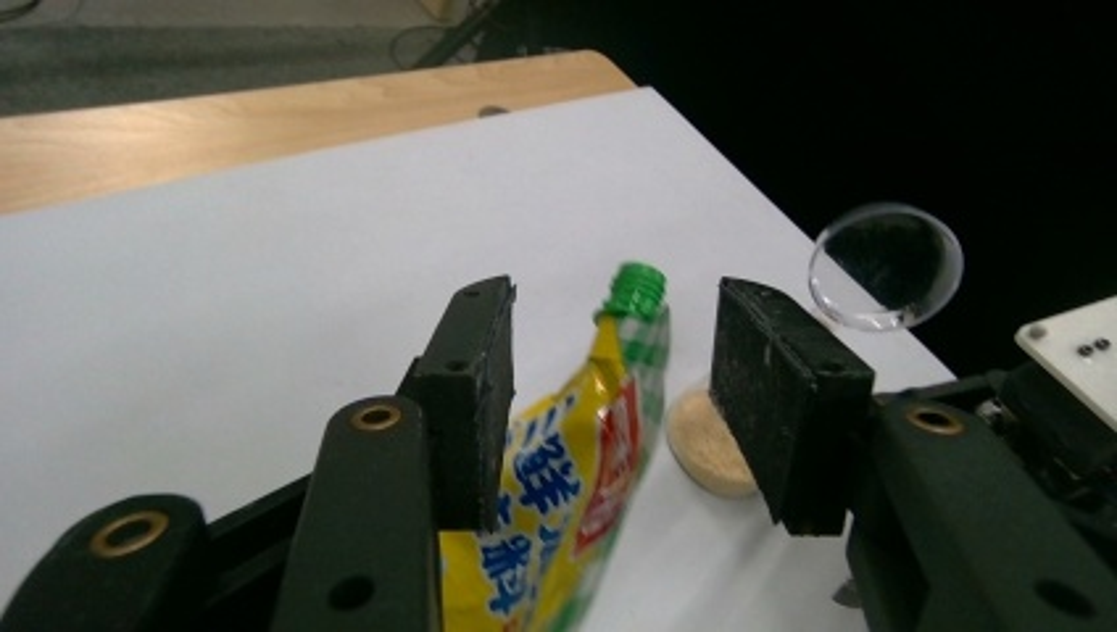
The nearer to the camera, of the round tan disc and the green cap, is the green cap.
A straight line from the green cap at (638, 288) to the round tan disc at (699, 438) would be 23 cm long.
